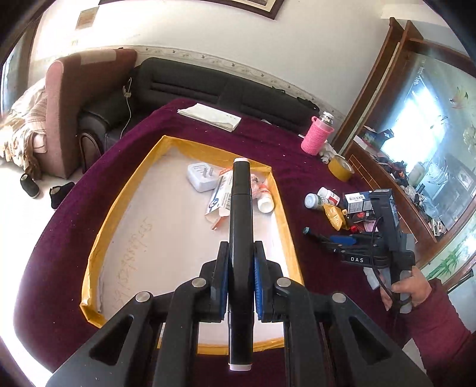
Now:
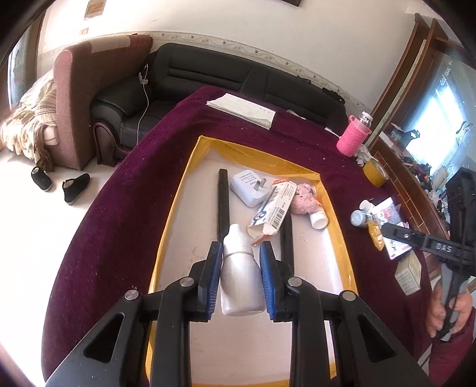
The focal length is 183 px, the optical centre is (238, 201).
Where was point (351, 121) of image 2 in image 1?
[313, 122]
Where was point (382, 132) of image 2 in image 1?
[356, 135]
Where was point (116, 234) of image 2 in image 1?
[93, 200]
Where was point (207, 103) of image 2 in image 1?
[178, 111]
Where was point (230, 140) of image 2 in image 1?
[190, 139]
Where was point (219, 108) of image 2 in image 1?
[188, 115]
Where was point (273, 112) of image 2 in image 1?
[239, 118]
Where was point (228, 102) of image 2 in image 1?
[198, 110]
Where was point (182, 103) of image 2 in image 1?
[156, 111]
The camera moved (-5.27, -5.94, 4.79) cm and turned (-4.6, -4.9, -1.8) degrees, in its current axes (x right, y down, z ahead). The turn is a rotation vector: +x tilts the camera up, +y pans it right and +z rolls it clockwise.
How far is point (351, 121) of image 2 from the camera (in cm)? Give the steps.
In image 1: (313, 122)
Lens distortion: too large to triangulate
Depth ~ 52.4 cm
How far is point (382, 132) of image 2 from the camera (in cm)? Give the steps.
In image 1: (356, 135)
Lens distortion: too large to triangulate
Depth ~ 114.5 cm
